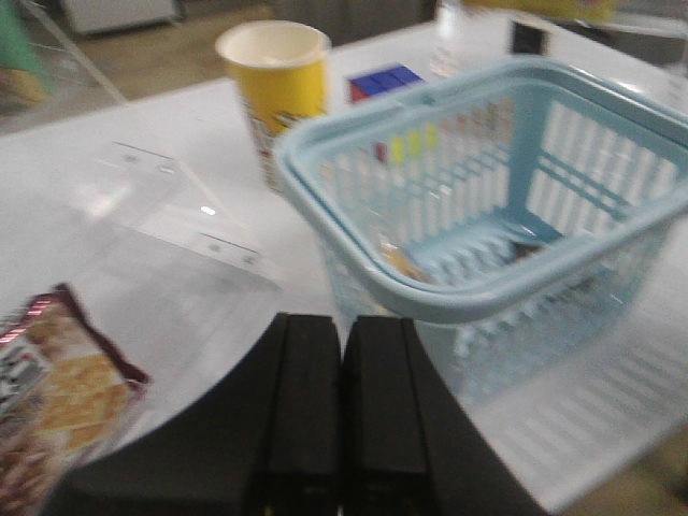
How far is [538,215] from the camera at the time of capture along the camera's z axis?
587mm

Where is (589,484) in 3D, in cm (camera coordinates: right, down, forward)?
(18.4, 18.9, 40.1)

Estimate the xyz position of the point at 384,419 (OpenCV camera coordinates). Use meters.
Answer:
(0.006, 0.028, 0.080)

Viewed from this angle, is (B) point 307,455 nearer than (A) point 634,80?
Yes

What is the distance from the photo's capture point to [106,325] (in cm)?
53.4

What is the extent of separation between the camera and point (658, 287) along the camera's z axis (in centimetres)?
54.4

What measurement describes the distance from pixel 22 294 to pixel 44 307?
8.78 inches

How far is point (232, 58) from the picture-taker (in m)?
0.58

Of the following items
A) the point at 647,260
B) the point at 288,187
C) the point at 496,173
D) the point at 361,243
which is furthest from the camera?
the point at 496,173

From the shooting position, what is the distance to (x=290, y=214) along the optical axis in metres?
0.66

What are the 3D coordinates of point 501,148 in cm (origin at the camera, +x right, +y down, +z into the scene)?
(16.5, -9.0, 55.6)

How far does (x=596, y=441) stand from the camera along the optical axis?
424mm

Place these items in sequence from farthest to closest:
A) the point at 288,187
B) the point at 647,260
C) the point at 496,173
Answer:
the point at 496,173 → the point at 647,260 → the point at 288,187

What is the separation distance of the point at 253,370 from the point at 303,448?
19mm

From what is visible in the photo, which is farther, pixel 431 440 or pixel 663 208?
pixel 663 208

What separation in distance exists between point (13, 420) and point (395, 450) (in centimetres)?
39.1

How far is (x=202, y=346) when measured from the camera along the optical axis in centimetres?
50.9

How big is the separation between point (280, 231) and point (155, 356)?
0.20 m

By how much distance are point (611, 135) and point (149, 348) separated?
0.47m

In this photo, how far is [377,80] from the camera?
710mm

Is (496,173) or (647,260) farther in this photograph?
(496,173)

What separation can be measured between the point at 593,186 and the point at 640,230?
187 mm

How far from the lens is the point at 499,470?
0.231ft
